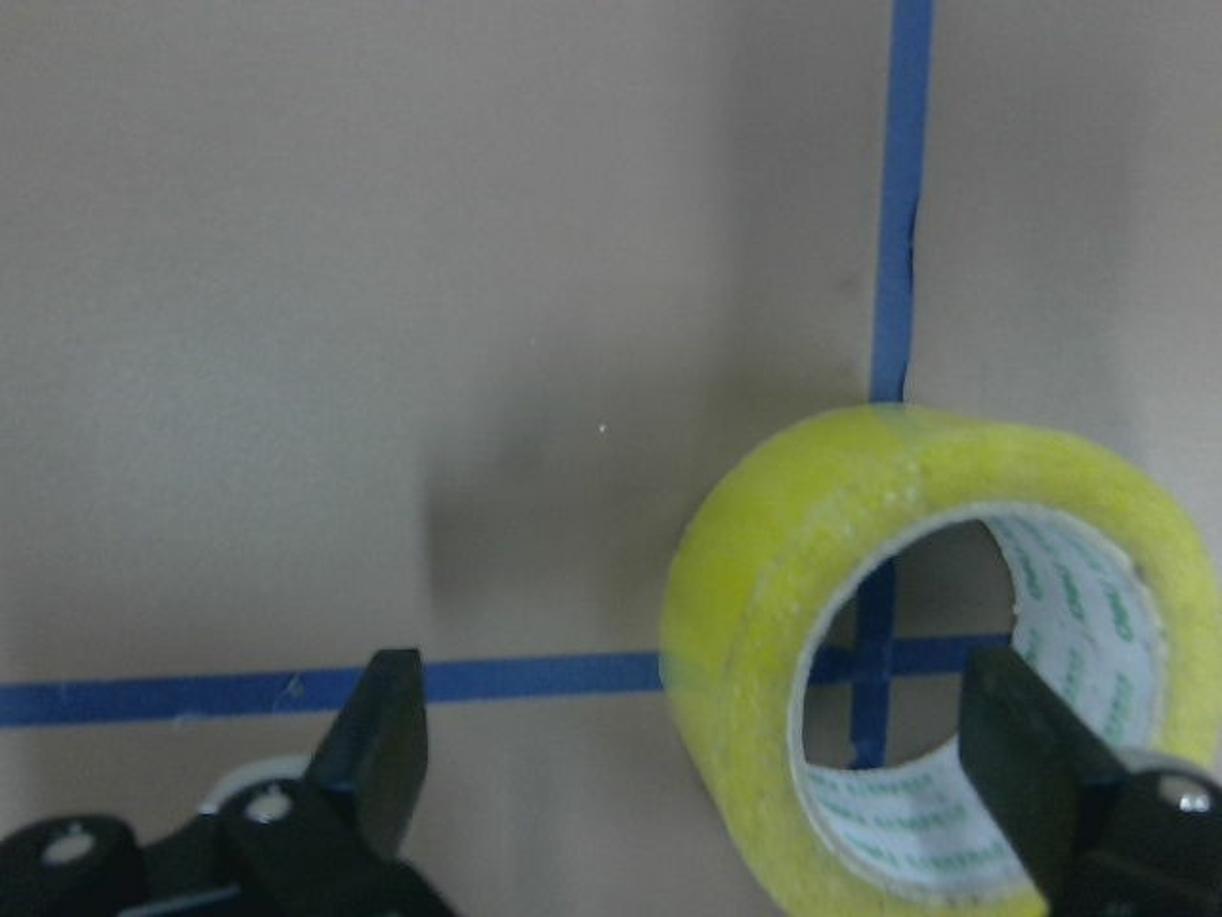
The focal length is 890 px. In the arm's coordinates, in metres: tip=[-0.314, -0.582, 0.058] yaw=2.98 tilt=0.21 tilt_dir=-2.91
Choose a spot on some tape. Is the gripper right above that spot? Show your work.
Tape: at (766, 572)
Where the gripper would land: (637, 592)
Error right in the picture ~ 0.016 m
Error up in the picture ~ 0.016 m
Picture right, in the arm's axes = (cos(yaw), sin(yaw)) = (cos(2.98), sin(2.98)) = (-0.987, 0.161)
Picture up, in the arm's axes = (-sin(yaw), cos(yaw)) = (-0.161, -0.987)
Move = error right * picture right + error up * picture up = 0.016 * (-0.987, 0.161) + 0.016 * (-0.161, -0.987) = (-0.018, -0.013) m
New position = tip + move = (-0.314, -0.582) + (-0.018, -0.013) = (-0.332, -0.595) m
Length of the move = sqrt((-0.018)**2 + (-0.013)**2) = 0.022 m
Lined up (within 0.02 m)? 0.022 >= 0.02, so no
